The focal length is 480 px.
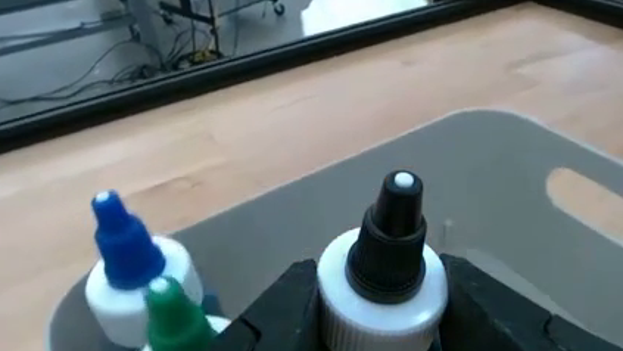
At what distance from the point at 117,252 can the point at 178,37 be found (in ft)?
9.90

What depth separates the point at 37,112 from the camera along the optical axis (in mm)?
394

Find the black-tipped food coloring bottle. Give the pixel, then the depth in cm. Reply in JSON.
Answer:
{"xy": [386, 304], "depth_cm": 8.8}

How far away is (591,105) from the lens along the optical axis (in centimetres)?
36.2

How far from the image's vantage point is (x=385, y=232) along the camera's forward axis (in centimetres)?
8.3

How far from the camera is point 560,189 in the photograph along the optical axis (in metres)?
0.28

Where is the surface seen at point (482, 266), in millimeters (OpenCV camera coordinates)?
(85, 45, 234)

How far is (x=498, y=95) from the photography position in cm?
38.7

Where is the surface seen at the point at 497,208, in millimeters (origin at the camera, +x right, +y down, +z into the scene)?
(86, 15, 217)

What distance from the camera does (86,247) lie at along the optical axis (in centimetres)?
28.5

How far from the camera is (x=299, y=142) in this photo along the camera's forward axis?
14.07 inches

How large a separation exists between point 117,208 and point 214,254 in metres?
0.07

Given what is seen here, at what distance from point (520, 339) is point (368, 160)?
131 mm

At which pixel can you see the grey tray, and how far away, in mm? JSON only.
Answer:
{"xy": [620, 285], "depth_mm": 177}

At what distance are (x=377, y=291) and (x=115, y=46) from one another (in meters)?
3.10

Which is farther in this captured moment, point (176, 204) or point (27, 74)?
point (27, 74)

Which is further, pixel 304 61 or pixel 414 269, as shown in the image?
pixel 304 61

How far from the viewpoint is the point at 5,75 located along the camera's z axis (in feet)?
8.59

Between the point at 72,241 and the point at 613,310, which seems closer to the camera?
the point at 613,310
